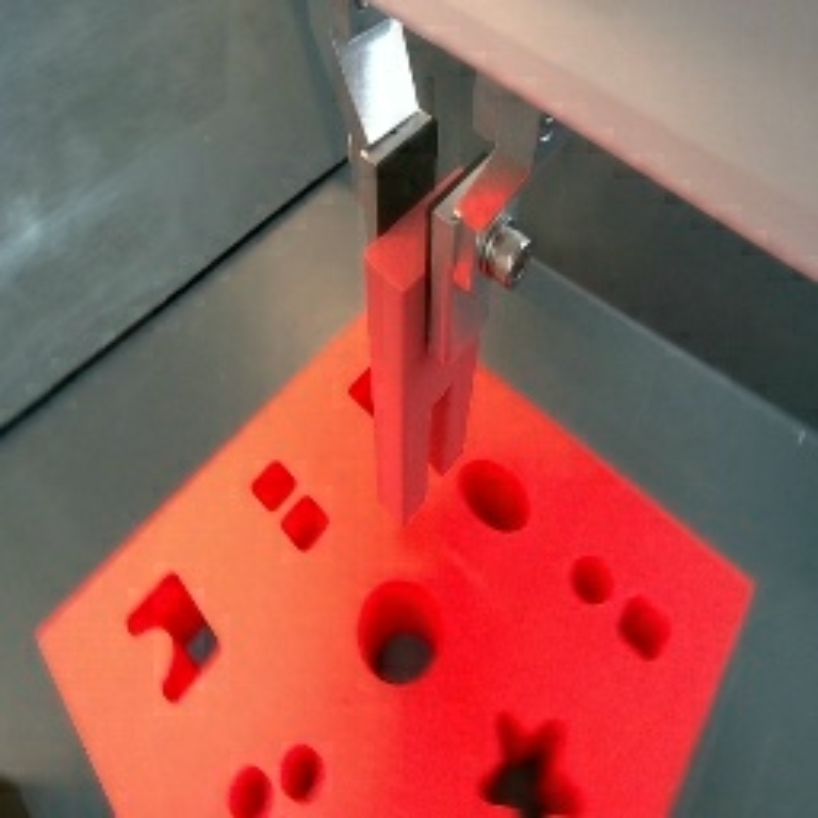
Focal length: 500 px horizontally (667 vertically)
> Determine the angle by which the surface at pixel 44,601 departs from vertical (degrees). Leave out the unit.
90
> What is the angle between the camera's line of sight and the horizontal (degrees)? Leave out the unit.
51
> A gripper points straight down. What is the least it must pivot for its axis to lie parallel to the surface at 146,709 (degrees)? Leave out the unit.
90
